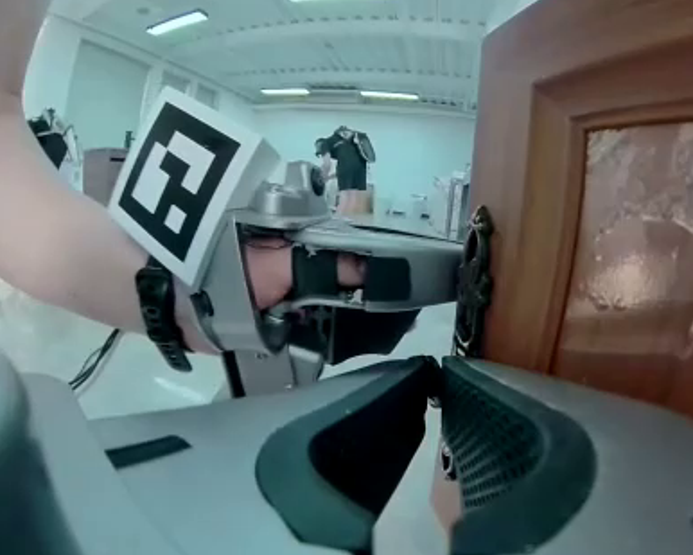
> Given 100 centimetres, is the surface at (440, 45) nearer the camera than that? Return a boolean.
false
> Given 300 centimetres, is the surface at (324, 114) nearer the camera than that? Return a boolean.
false
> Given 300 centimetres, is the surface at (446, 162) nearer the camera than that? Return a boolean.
false
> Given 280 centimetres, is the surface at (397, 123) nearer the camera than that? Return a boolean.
false
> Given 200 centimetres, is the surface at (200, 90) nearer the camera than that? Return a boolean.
false
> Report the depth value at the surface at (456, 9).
2061 millimetres
